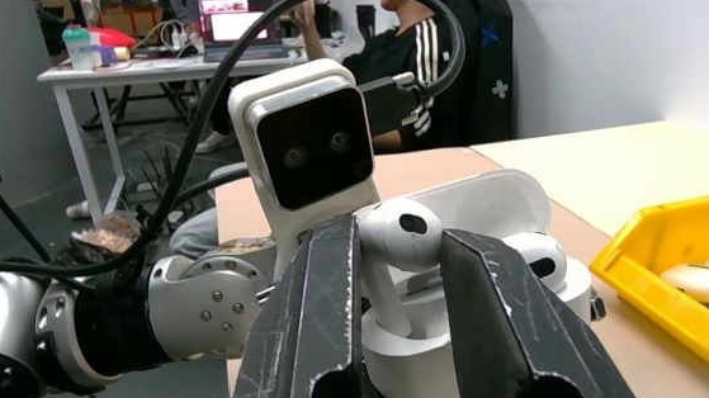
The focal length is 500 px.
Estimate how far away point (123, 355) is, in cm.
26.5
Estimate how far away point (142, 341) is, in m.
0.263
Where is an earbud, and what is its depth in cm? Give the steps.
Pixel: (542, 251)
Edges: (522, 233), (565, 276)
Size in the image = √((565 - 522)² + (276 - 233)²) = 61 px
Physical size ≈ 1.5 cm
Distance = focal length × physical size / size in the image = 500 × 1.5 / 61 = 12.3 cm
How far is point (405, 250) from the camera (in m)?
0.098
